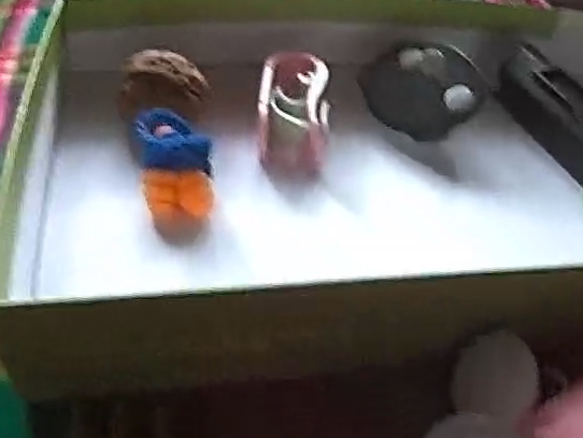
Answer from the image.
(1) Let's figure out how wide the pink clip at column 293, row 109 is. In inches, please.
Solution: 0.9 inches
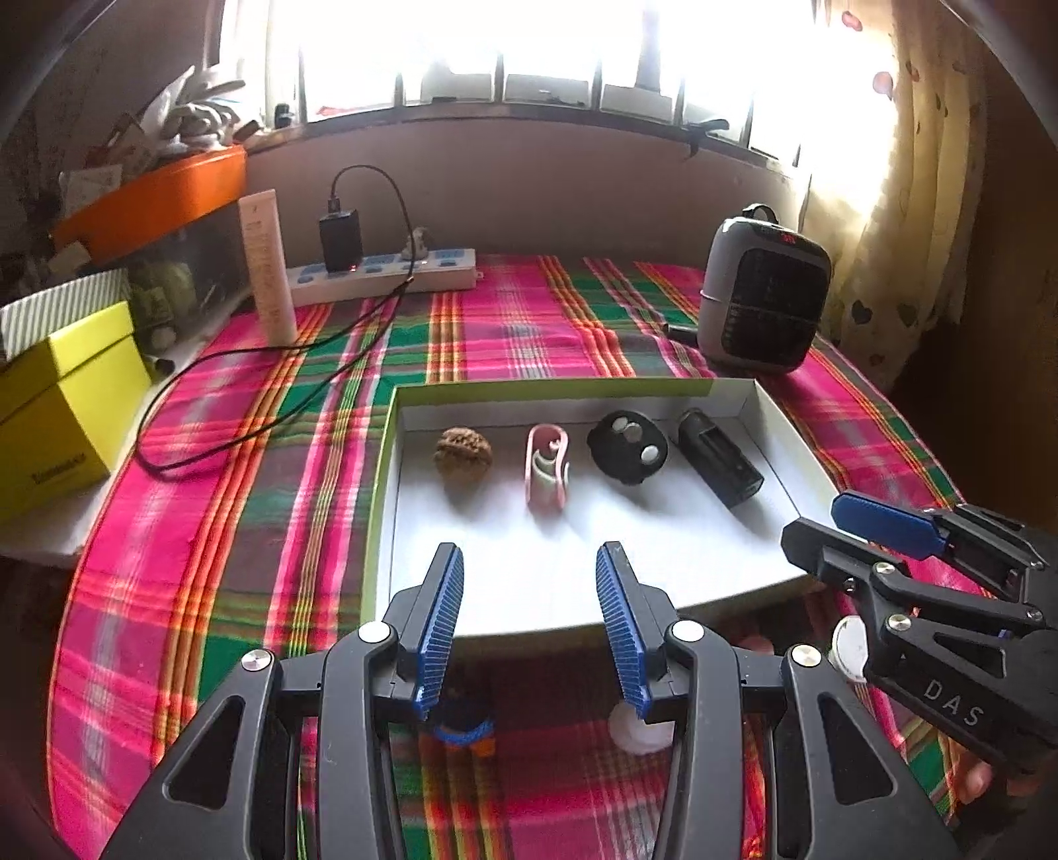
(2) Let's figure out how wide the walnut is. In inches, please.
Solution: 1.2 inches
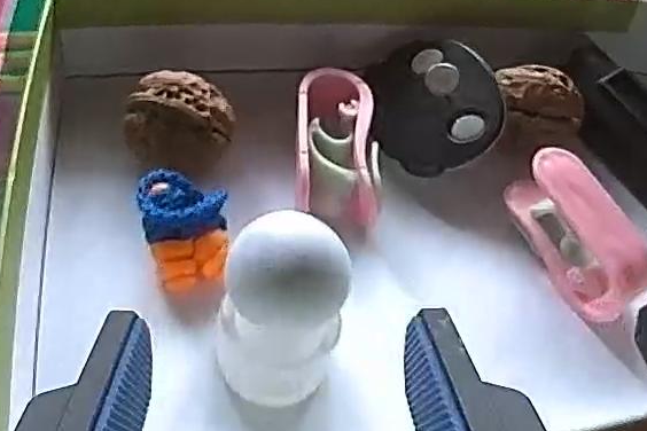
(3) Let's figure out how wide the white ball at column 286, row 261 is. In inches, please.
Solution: 1.0 inches
